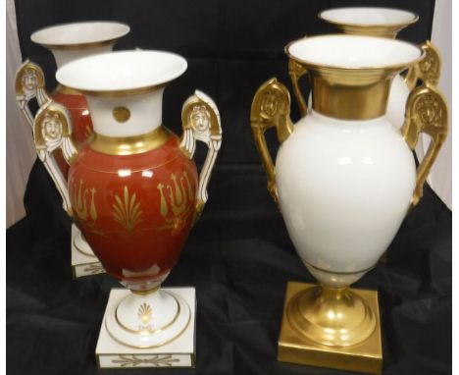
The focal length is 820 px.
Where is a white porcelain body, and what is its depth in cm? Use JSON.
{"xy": [342, 193], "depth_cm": 82.0}
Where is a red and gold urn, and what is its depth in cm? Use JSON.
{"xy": [134, 181], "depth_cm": 83.6}
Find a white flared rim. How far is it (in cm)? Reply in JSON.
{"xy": [354, 52], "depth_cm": 88.2}
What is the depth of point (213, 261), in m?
1.13
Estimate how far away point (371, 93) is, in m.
0.82
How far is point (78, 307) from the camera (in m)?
1.05
